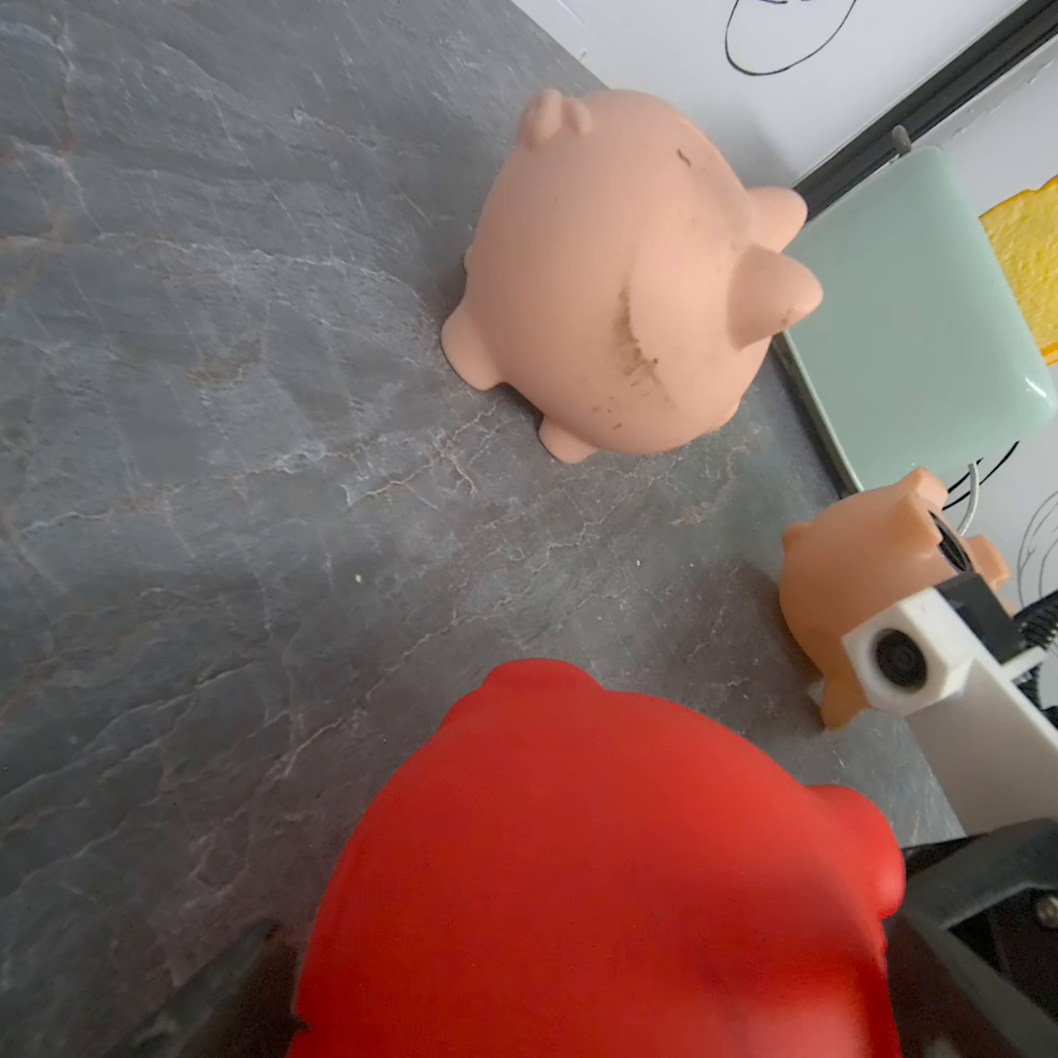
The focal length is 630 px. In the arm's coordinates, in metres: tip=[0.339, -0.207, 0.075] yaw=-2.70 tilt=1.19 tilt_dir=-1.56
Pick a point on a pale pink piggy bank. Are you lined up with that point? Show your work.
Pale pink piggy bank: at (632, 280)
Spot straight below the gripper: (586, 929)
Error right in the image ≈ 0.021 m
Error up in the image ≈ 0.163 m
Image right, in the arm's axes = (cos(yaw), sin(yaw)) = (cos(-2.70), sin(-2.70)) = (-0.904, -0.427)
Image up, in the arm's axes = (-sin(yaw), cos(yaw)) = (0.427, -0.904)
Move = error right * image right + error up * image up = 0.021 * (-0.904, -0.427) + 0.163 * (0.427, -0.904) = (0.051, -0.156) m
Target = tip + move = (0.339, -0.207) + (0.051, -0.156) = (0.390, -0.363) m
Distance to move = sqrt(0.051^2 + (-0.156)^2) = 0.164 m
Lined up (within 0.02 m)? 0.164 >= 0.02, so no
